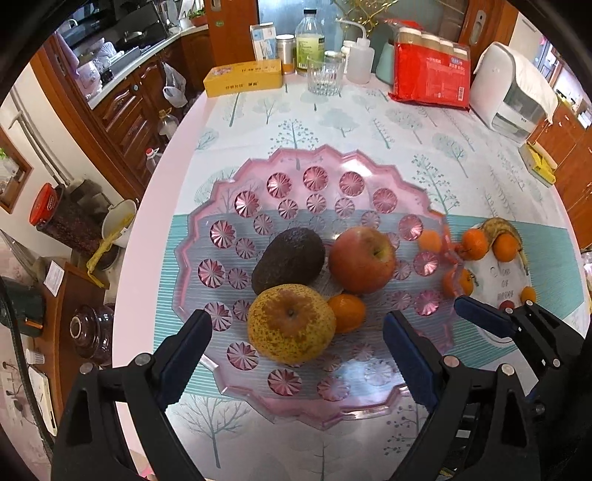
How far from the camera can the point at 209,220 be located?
0.22 meters

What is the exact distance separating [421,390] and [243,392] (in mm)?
134

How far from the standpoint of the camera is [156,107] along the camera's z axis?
3.659 ft

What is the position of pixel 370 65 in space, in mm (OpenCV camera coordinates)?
(193, -471, 410)

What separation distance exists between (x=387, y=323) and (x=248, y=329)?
113 millimetres

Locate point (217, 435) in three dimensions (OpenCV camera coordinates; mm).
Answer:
(-86, 205, 180)

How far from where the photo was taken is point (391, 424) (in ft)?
0.60

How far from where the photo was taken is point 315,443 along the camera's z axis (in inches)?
7.04

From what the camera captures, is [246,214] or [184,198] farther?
[184,198]

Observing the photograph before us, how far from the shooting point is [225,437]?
17.9 cm

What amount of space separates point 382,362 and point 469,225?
0.876ft

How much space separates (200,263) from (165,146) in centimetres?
156.4

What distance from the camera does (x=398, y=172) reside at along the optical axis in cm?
22.9

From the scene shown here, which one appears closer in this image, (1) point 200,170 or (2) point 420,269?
(2) point 420,269

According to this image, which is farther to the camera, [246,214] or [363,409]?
[246,214]

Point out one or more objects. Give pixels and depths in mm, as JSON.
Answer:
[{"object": "pear", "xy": [291, 328], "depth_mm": 160}, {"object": "pink tray", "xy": [207, 237], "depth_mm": 217}, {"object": "tangerine", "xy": [346, 313], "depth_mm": 198}]

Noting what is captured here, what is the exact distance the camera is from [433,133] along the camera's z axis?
37.5cm

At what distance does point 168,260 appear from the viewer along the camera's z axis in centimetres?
26.4
